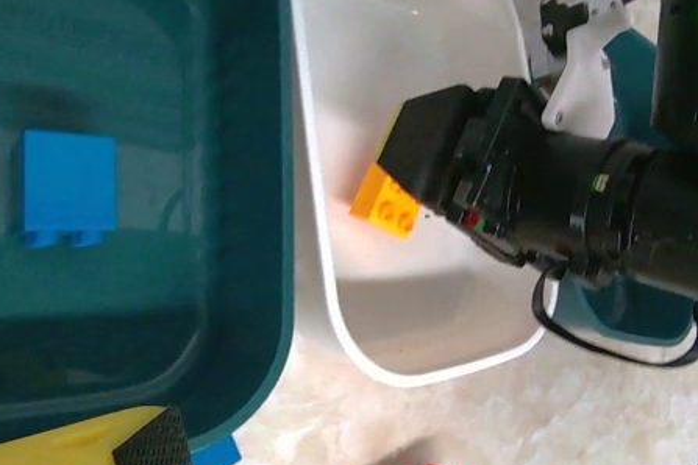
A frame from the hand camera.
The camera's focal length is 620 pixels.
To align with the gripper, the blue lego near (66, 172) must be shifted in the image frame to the right.
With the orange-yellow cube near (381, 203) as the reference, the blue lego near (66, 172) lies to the left in the picture.
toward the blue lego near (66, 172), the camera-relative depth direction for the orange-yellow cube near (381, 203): closer
